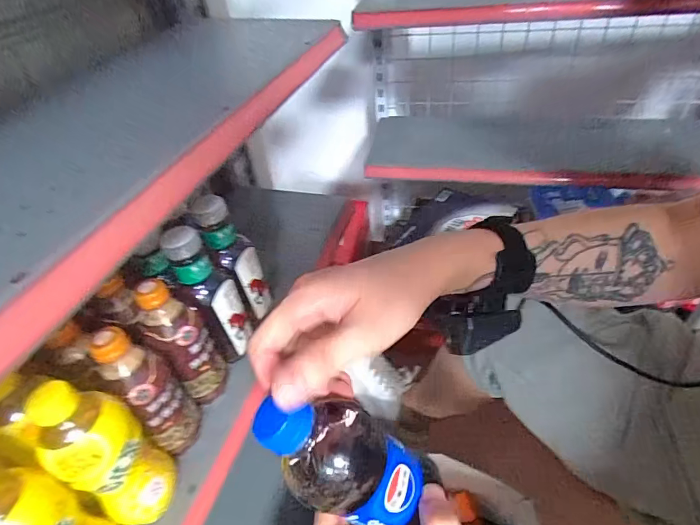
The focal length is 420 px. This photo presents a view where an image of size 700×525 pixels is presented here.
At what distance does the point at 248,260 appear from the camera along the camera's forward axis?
0.580m

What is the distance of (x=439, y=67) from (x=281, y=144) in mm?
585

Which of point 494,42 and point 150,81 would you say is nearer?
point 150,81

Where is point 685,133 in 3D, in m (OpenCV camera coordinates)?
(0.822, -0.317, 0.997)

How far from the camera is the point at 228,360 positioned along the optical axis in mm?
586

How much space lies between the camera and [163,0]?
664mm

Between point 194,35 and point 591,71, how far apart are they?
0.926 m

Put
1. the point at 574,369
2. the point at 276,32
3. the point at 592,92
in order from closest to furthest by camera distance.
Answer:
the point at 574,369
the point at 276,32
the point at 592,92

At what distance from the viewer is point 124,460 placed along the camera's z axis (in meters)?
0.382

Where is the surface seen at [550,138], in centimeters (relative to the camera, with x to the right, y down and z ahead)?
(55.2, -34.4, 113.2)

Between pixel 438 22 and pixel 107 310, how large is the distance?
653 mm

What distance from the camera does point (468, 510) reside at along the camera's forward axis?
2.201ft

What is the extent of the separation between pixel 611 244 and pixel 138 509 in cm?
48.8

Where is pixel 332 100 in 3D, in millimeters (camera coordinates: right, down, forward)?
(-50, -474, 1206)

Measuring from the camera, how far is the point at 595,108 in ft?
3.476

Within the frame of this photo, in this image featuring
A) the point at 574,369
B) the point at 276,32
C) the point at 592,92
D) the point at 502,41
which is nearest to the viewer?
the point at 574,369

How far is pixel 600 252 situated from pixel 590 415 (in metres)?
0.238

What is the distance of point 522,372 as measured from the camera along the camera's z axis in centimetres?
49.6

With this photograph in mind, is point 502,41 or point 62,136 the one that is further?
point 502,41

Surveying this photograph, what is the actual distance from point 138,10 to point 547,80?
903 mm

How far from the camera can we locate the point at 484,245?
11.51 inches

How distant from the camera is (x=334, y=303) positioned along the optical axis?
0.847 ft
